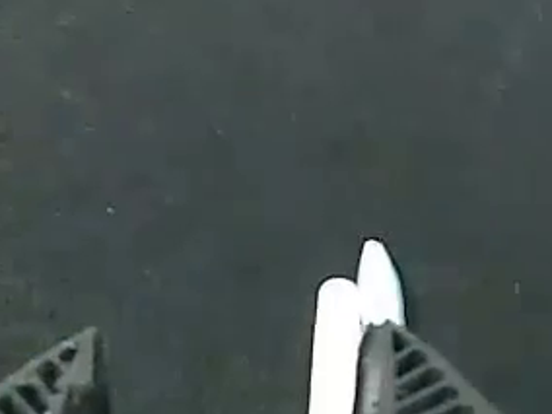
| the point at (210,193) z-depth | 28.0cm |
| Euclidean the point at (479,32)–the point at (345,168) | 7.3cm |
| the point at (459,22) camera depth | 31.6cm |
